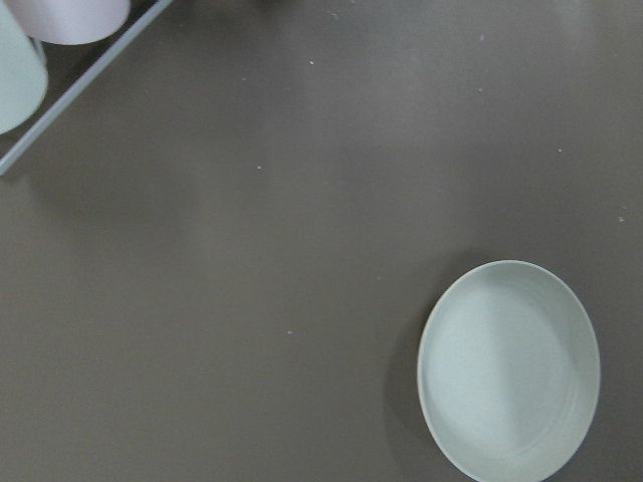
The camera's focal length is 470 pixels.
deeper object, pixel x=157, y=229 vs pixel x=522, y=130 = pixel x=522, y=130
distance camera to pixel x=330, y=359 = 39.5cm
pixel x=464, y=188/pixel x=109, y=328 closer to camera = pixel x=109, y=328
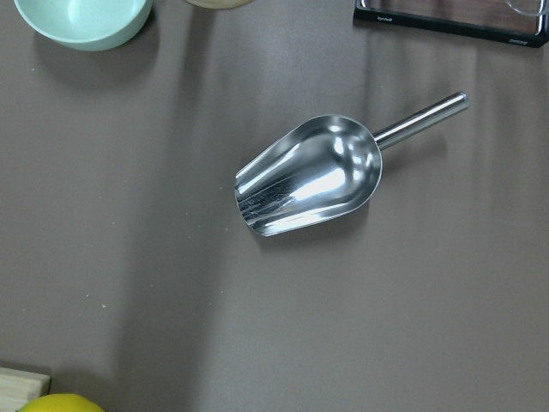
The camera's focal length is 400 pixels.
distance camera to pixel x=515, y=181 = 41.6cm
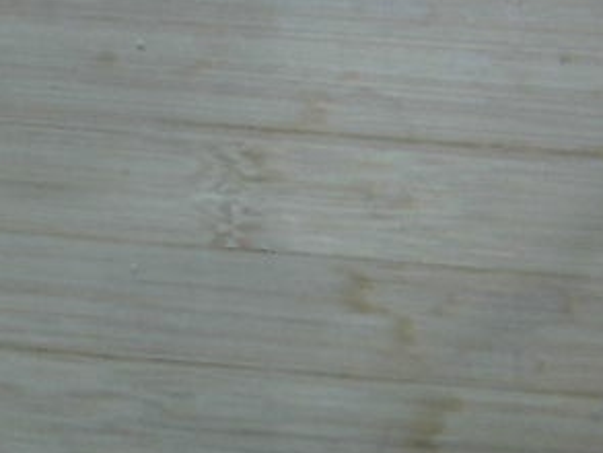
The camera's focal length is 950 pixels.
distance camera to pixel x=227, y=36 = 20.0cm
